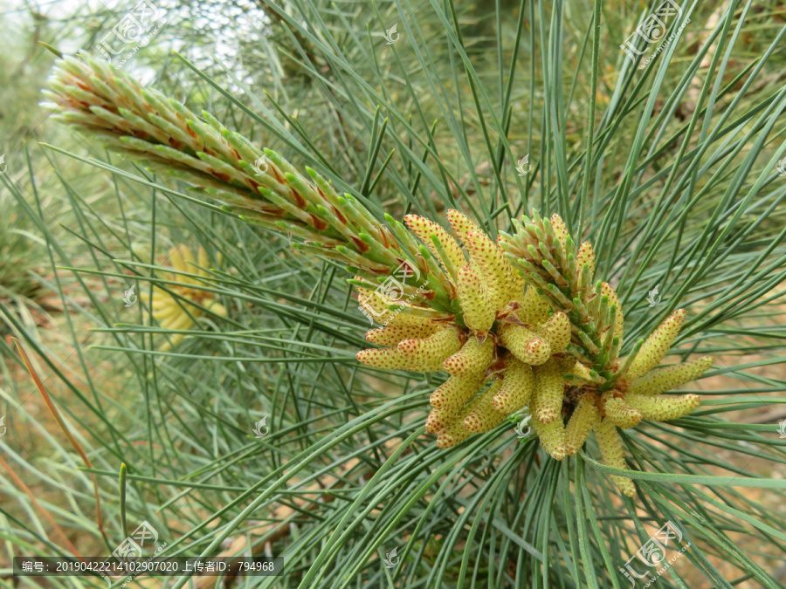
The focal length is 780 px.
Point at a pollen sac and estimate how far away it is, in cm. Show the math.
Pixel: (670, 377)
Edge pixels: (630, 391), (712, 362)
Span in pixels = sqrt((712 - 630)**2 + (391 - 362)**2) = 87 px
True span ~ 1.8 cm
Depth = focal length * true span / span in pixels = 780 * 1.8 / 87 = 16.1 cm
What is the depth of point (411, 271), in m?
0.147
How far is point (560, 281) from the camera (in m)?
0.143
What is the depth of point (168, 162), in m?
0.131
